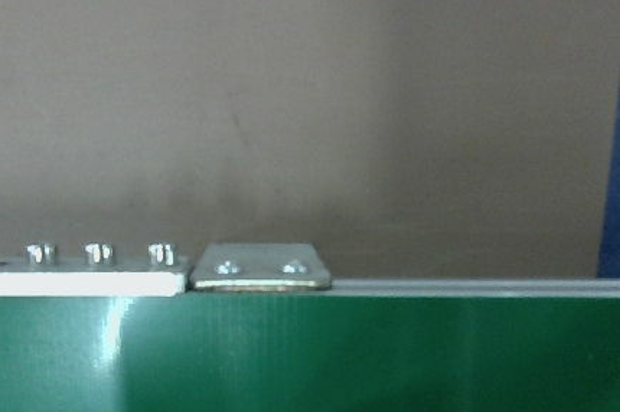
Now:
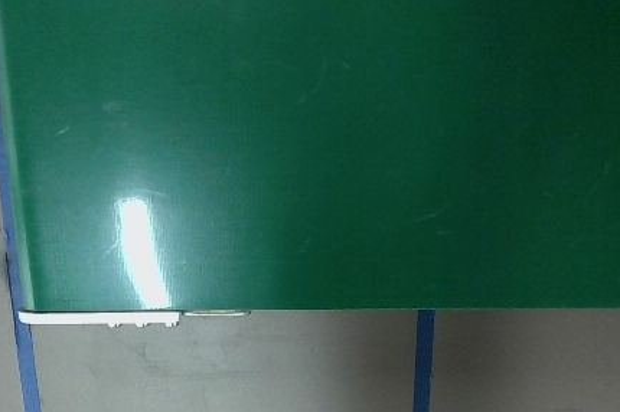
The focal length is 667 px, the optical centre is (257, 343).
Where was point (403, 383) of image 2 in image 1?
out of view
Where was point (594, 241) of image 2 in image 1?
out of view
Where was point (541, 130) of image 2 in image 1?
out of view
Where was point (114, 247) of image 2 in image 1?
out of view
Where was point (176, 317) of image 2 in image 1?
out of view
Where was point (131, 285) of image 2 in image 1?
out of view
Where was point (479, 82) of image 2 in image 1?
out of view
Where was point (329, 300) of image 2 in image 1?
out of view
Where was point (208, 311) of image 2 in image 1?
out of view
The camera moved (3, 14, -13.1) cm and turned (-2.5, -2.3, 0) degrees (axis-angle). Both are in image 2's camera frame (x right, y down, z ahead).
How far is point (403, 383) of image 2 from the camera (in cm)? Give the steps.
Match in image 1: out of view, so can't triangulate
Estimated depth ≈ 40.5 cm
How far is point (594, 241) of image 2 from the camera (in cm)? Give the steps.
Match in image 1: out of view, so can't triangulate
Estimated depth ≈ 30.7 cm
